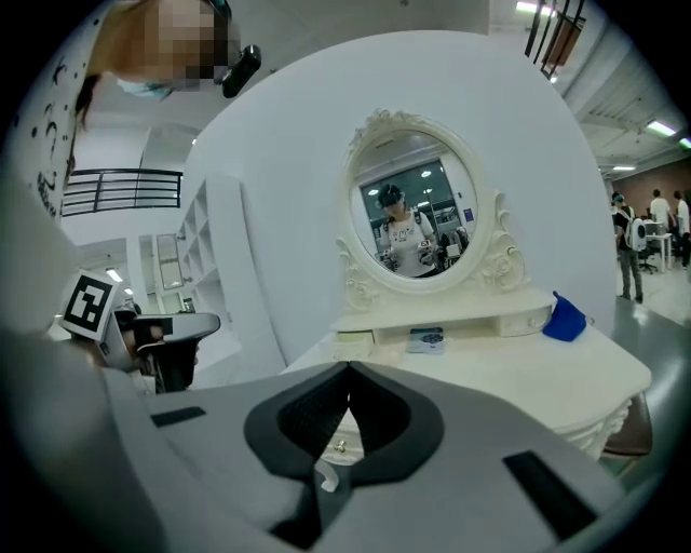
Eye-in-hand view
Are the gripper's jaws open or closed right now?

Closed or nearly closed

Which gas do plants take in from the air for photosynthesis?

Carbon dioxide

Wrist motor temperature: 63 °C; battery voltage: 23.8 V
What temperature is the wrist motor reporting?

The wrist motor is reporting 63 °C.

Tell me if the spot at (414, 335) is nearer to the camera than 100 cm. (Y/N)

Y

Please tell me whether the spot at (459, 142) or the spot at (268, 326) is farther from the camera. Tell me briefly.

It would be the spot at (268, 326).

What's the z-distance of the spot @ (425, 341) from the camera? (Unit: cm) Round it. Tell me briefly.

Around 48 cm.

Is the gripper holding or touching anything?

No, it doesn't appear to be holding anything.

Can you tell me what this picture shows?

It shows a fisheye view over a gripper facing a cream vanity table with an ornate oval mirror, in a bright indoor space with people in the background.

